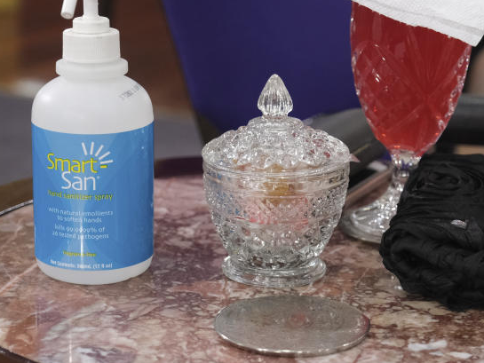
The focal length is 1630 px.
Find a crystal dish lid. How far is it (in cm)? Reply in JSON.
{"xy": [274, 139], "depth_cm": 103.6}
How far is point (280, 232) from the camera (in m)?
1.04
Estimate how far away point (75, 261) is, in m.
1.03
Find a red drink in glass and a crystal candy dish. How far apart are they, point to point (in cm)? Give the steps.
Red drink in glass: at (405, 79), depth ≈ 114.3 cm
Crystal candy dish: at (274, 193), depth ≈ 102.6 cm
Gap across the image ≈ 11.6 cm
Depth gap = 114.3 − 102.6 = 11.7 cm
Total distance = √(gap across the image² + depth gap²) = √(11.6² + 11.7²) = 16.5 cm
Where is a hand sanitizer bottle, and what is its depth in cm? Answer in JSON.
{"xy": [93, 151], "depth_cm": 100.2}
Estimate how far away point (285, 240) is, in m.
1.05
